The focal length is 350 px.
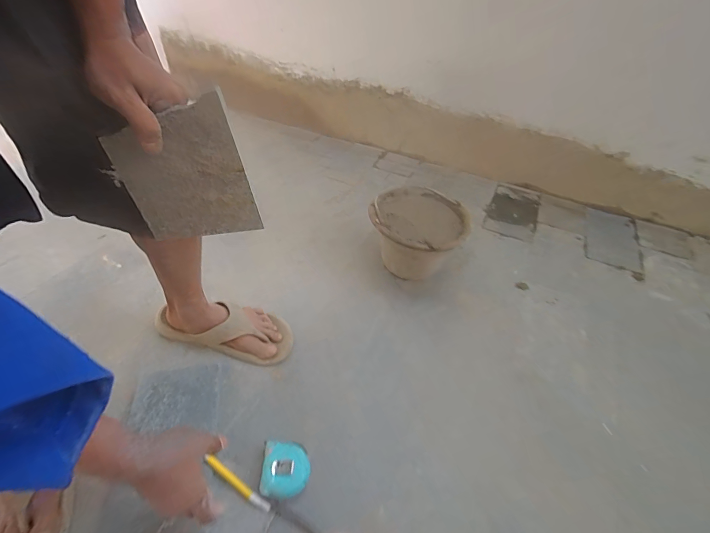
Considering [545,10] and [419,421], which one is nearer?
[419,421]

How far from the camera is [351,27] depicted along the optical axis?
4.261ft

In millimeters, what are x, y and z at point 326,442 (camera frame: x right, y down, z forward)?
(-50, 311, 623)

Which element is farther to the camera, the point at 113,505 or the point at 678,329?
the point at 678,329

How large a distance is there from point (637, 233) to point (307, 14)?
4.584 ft

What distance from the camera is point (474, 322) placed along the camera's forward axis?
842 mm

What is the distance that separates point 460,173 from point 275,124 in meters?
0.820

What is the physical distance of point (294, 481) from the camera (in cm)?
55.4

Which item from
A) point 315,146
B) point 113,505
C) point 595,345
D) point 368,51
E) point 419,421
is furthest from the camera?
point 315,146

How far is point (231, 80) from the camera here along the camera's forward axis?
5.060 ft

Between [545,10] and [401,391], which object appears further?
[545,10]

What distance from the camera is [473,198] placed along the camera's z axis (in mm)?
1226

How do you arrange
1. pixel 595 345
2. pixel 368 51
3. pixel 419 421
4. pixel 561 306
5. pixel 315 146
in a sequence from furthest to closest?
pixel 315 146, pixel 368 51, pixel 561 306, pixel 595 345, pixel 419 421

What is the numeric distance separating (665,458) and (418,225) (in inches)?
25.38

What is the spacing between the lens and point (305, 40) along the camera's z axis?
1.375m

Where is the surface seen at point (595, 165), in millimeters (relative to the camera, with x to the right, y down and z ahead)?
(803, -338, 1172)

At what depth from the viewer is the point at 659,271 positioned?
0.997 m

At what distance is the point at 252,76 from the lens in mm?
1499

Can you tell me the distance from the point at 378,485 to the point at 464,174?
1.110 metres

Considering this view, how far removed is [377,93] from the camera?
1.325m

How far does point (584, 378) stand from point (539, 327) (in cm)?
14.3

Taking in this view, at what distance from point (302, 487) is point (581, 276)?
895mm

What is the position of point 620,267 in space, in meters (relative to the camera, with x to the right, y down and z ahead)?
(0.761, 0.003, 1.009)
